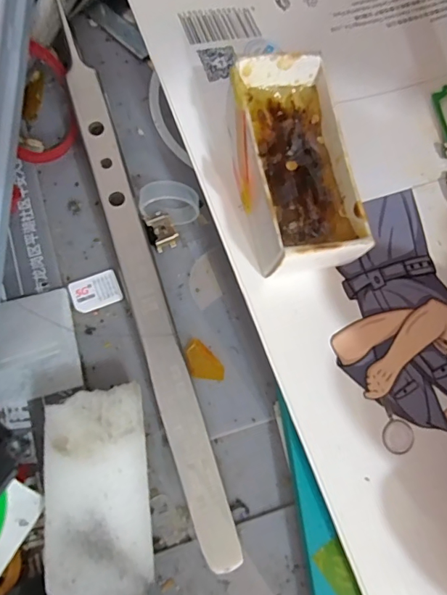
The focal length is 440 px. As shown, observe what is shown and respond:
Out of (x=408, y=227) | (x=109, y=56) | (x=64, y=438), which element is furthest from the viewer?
(x=109, y=56)

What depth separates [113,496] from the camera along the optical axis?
0.297 ft

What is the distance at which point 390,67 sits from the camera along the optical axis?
0.13 m

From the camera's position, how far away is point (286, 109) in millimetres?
107

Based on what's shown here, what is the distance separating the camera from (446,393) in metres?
0.10

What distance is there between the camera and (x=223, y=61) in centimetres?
12.1

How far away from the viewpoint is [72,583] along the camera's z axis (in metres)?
0.08

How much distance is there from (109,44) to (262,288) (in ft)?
0.31

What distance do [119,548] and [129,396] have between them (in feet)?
0.10

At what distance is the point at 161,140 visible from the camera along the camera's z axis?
0.434ft

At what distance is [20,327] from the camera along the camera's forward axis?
0.10 m

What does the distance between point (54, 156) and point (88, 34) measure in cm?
4.6

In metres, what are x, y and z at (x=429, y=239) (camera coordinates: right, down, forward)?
(0.054, -0.015, 0.114)

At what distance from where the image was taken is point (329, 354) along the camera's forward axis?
0.10 m

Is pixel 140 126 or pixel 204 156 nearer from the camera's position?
pixel 204 156

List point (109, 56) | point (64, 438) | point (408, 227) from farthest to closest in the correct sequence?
point (109, 56) > point (408, 227) > point (64, 438)

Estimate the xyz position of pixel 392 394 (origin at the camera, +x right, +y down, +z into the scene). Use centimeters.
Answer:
(4.0, 2.3, 10.0)

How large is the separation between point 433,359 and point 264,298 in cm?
4.4

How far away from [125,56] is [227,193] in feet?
0.22

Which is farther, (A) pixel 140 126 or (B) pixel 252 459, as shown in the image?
(A) pixel 140 126

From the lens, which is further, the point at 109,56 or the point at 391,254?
the point at 109,56

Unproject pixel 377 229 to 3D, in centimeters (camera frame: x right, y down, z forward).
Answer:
(4.0, -1.8, 11.4)

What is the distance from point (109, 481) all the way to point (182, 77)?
0.329ft
